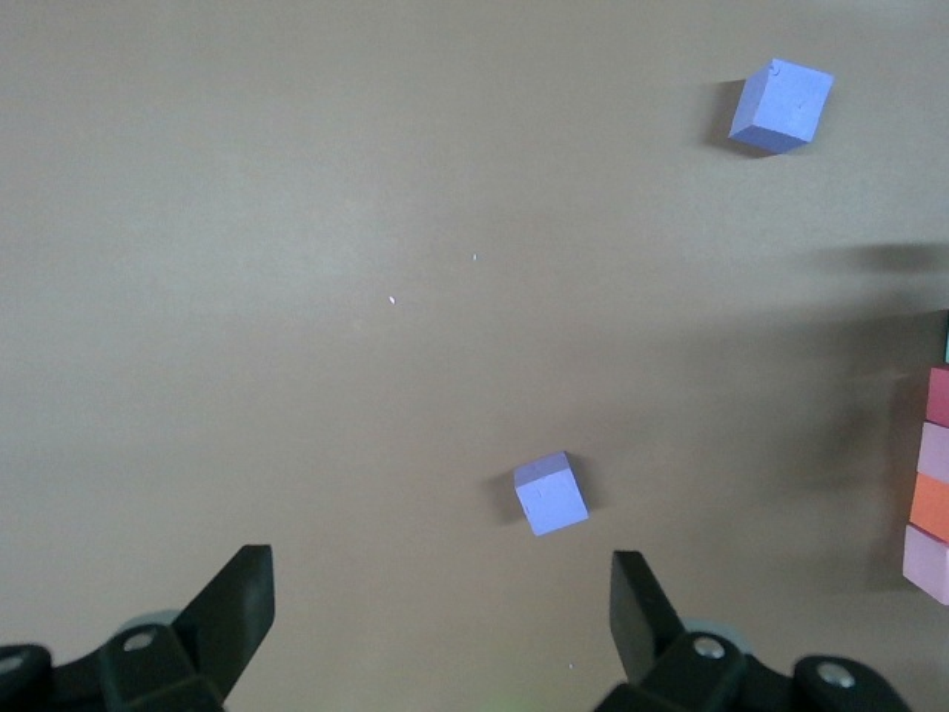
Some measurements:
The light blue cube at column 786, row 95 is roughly 0.077m across.
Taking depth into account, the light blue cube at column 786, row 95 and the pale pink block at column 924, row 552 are 0.516m apart.
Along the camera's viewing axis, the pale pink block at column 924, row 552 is 0.634m out.
